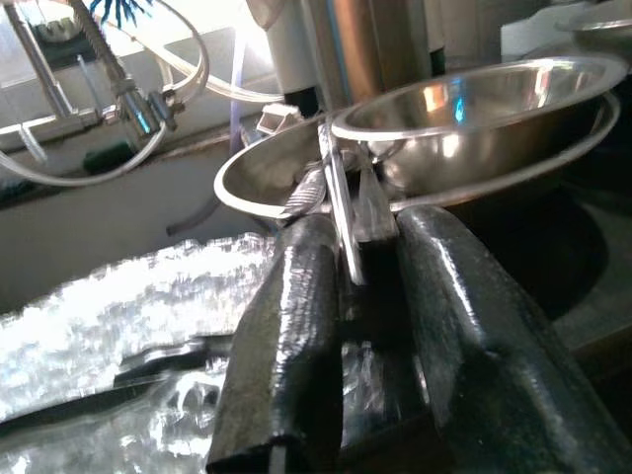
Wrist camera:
**I need the actual distance from the point at (601, 21) to the point at (81, 363), not the on-screen one. Tell me briefly.**
The distance is about 31.9 centimeters.

**I want to know how far the point at (441, 323) is from the camera. Tell me briefly.**
Looks like 6.5 centimeters.

**camera to the point at (543, 17) distance pls
Tell me briefly.**
I'd estimate 48.1 centimeters.

**Which is closer to where the photo was taken from, the point at (601, 21) or the point at (226, 88)? Tell me briefly.**
The point at (601, 21) is nearer.

**is the camera less than 26 centimeters away from the point at (569, 336)**
yes

**how far away is the point at (187, 211) from the camera in this shot
Tell me briefly.**
About 55.0 centimeters.

